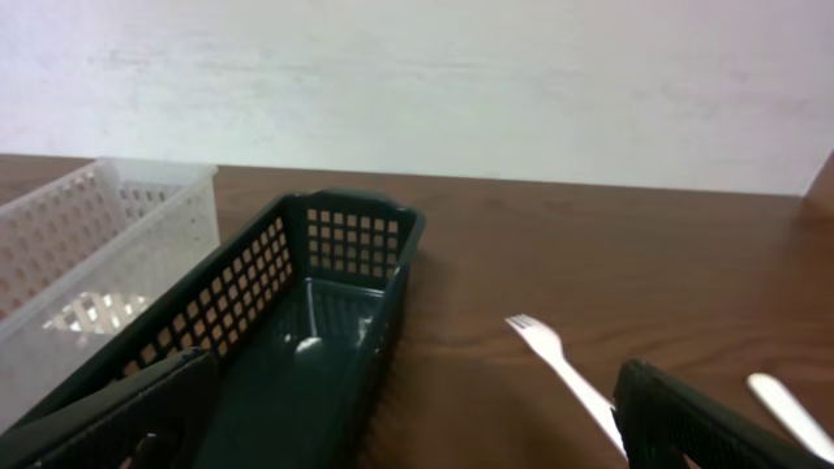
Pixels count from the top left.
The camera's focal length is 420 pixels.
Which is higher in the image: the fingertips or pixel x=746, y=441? the fingertips
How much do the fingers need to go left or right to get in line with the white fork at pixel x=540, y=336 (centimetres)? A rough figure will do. 10 centimetres to the right
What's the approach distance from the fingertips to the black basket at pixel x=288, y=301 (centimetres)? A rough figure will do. about 24 centimetres
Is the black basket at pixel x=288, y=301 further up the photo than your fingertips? yes
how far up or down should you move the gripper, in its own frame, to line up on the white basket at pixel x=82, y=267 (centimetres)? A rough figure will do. 6 centimetres down
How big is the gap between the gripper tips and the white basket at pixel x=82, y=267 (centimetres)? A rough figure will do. about 28 centimetres
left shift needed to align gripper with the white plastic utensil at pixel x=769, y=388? no
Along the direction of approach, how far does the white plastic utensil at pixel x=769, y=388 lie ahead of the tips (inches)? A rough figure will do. about 6 inches
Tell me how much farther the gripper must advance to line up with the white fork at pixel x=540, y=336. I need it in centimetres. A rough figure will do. about 21 centimetres
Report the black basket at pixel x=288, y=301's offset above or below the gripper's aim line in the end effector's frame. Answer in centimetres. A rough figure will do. 14 centimetres down
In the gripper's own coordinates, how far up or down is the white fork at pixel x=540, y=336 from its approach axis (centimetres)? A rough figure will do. 15 centimetres down
